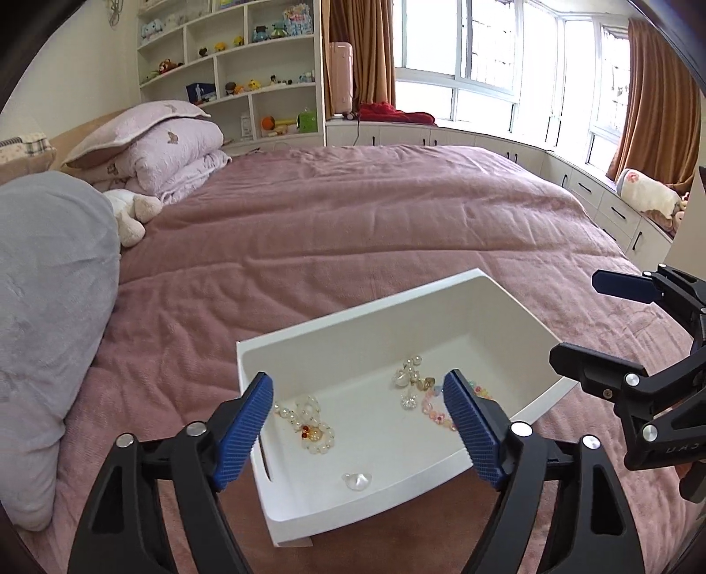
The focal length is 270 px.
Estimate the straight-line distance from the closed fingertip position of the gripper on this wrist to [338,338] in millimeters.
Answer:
139

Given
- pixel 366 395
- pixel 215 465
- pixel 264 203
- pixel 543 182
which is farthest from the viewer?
pixel 543 182

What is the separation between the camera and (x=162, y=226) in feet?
1.939

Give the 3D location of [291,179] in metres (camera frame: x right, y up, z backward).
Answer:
(-0.221, 0.434, -0.846)

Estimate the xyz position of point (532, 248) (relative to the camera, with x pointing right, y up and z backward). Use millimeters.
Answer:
(396, 127, -506)

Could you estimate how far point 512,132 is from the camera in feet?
6.446

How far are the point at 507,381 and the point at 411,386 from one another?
0.408 feet

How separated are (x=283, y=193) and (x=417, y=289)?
0.520 m

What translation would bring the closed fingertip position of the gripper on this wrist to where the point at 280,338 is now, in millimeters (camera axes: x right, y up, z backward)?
(-70, 3, -115)

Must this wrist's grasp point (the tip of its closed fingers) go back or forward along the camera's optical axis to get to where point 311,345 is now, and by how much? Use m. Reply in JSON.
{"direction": "forward", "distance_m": 0.130}

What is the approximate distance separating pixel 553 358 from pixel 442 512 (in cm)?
18.5

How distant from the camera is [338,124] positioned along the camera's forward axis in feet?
4.867

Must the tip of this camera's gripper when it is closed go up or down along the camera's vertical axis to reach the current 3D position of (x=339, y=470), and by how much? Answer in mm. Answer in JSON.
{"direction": "down", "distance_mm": 133}

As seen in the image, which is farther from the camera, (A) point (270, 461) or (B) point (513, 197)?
(B) point (513, 197)

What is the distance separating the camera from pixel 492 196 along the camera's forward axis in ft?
2.036

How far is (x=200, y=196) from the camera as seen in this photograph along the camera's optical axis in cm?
79.2

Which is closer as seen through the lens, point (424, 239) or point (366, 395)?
point (366, 395)

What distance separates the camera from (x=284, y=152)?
1.137 m

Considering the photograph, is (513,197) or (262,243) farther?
(513,197)

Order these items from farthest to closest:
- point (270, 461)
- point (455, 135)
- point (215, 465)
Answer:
point (455, 135) > point (270, 461) > point (215, 465)

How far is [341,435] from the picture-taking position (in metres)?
0.267

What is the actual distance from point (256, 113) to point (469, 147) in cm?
117.4

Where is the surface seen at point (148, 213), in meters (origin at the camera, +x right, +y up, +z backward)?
(-0.610, 0.268, -0.594)

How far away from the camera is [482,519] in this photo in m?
0.176

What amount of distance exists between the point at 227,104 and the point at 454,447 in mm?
1726

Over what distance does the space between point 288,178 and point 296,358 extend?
2.598 ft

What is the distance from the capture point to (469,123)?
1.887 metres
